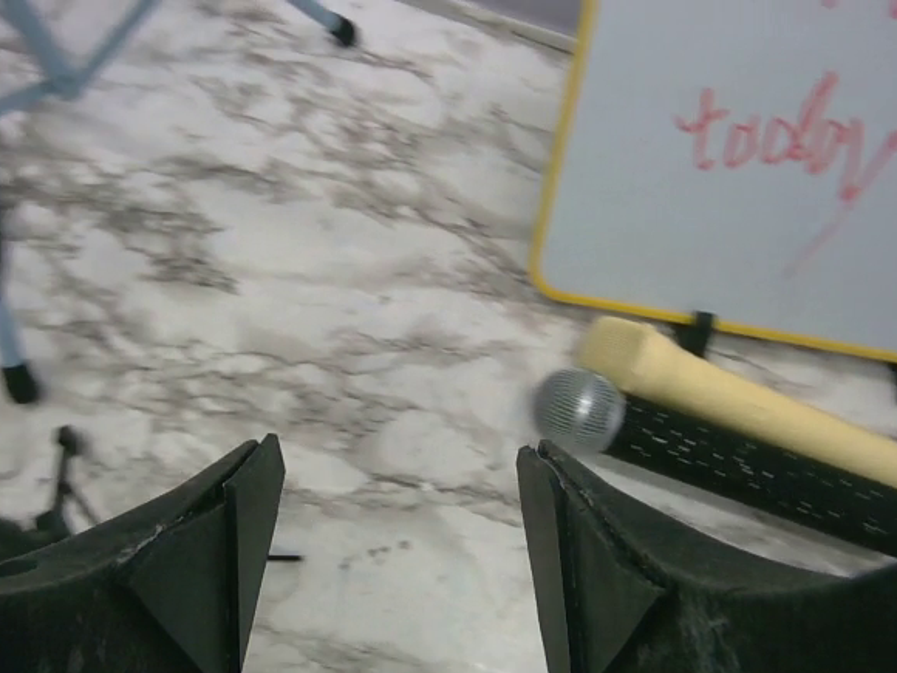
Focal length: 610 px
Compute the distance along the gripper's forward axis from the finger tips to the black studio microphone at (x=582, y=410).
1. 57 millimeters
2. 124 millimeters
Answer: 2
How far to the left or right of where the gripper is pointing is the black studio microphone at (x=582, y=410)?
1. 94 millimeters to the left
2. 94 millimeters to the right
Answer: 2
